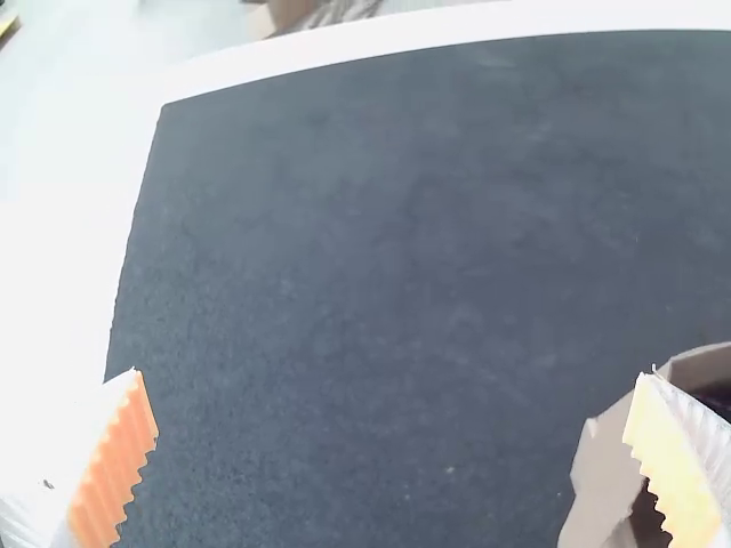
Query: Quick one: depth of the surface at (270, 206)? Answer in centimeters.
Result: about 63.7 cm
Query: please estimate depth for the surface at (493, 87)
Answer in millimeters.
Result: about 746 mm
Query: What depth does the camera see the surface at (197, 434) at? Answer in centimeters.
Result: about 46.4 cm
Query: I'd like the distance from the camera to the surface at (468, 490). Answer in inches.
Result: about 16.2 in
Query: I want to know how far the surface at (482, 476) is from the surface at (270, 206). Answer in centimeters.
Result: about 36.0 cm
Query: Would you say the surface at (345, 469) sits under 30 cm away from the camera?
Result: no
